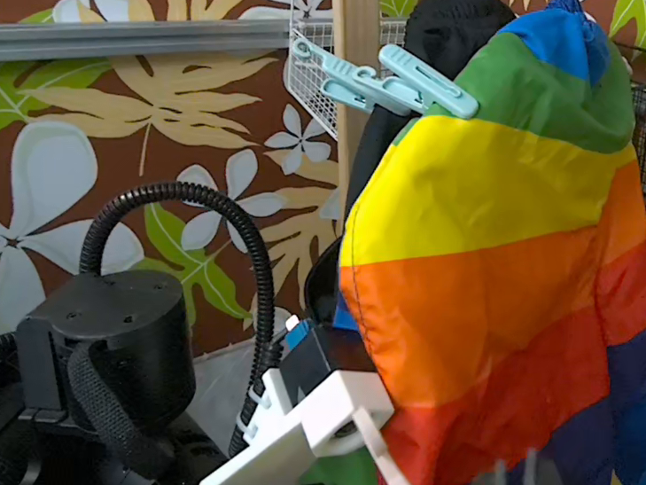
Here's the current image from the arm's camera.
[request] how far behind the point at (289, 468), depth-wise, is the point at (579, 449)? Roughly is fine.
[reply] Approx. 14cm
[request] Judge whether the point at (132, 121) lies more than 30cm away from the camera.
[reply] Yes
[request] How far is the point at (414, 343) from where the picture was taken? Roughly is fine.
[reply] Approx. 35cm
